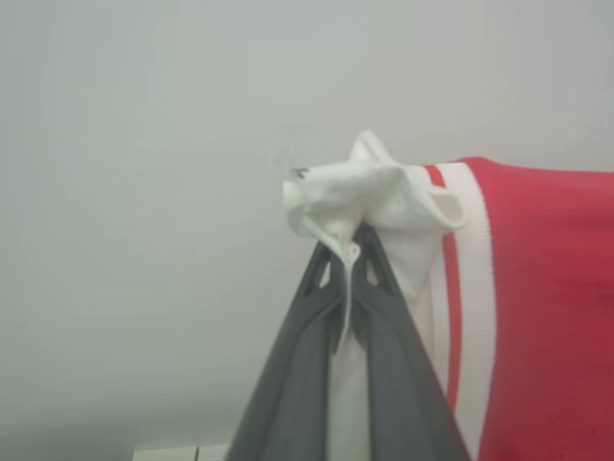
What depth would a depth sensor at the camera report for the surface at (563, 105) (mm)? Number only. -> 316
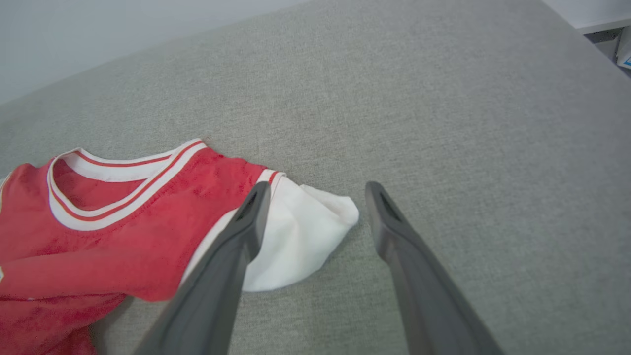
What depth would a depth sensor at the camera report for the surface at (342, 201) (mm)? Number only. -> 156
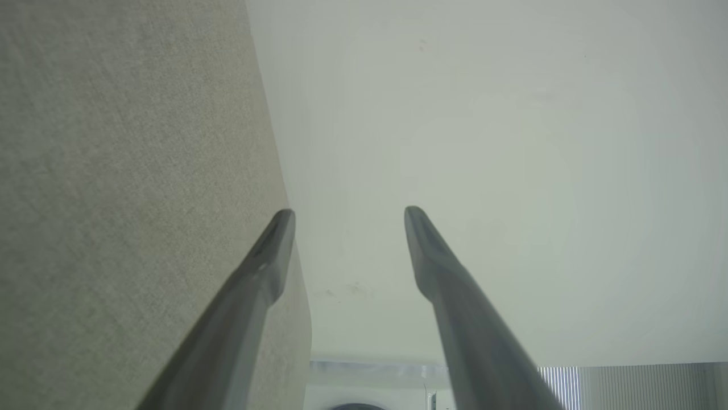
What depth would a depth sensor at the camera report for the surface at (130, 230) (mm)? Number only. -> 149
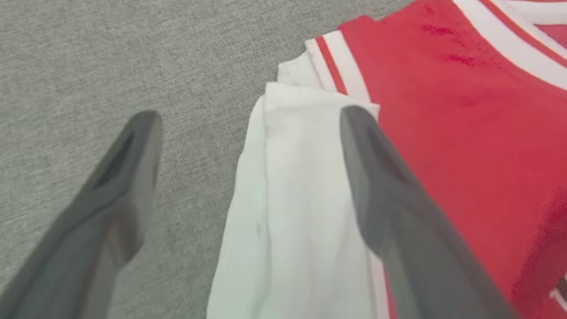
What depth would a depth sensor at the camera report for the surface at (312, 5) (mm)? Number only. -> 211
